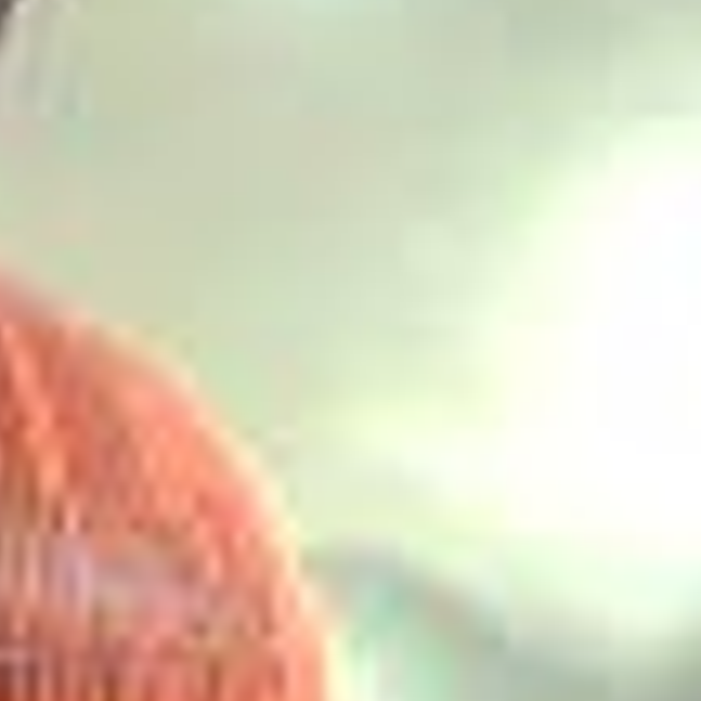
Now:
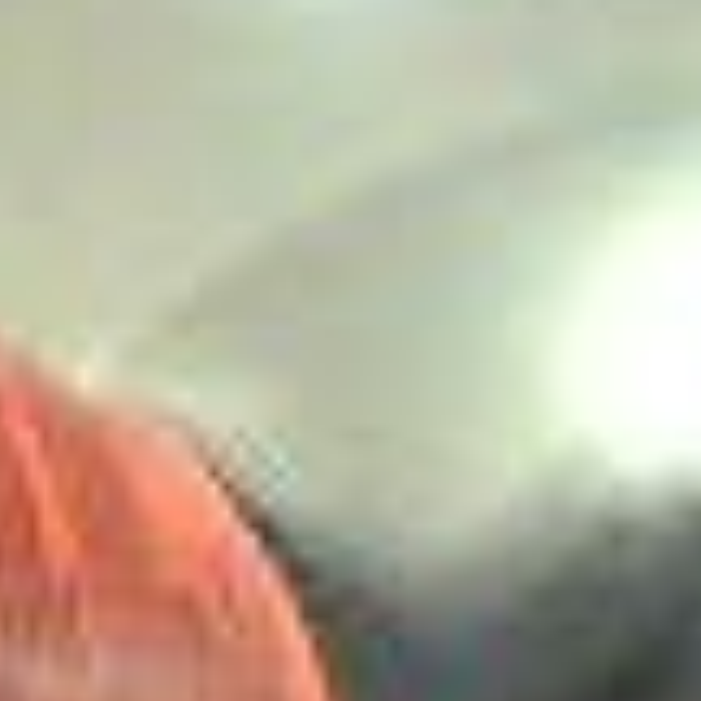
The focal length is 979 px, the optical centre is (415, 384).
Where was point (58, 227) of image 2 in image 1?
[199, 328]
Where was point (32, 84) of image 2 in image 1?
[161, 217]
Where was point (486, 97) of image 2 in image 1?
[493, 258]
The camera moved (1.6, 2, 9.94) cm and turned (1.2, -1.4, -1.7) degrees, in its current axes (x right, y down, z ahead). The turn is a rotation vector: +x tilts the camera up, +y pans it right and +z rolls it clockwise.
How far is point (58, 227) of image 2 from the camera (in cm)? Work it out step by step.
In image 1: (199, 328)
Lens distortion: too large to triangulate
Depth ≈ 19.4 cm
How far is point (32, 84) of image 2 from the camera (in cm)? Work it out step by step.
In image 1: (161, 217)
Lens distortion: too large to triangulate
Depth ≈ 21.4 cm
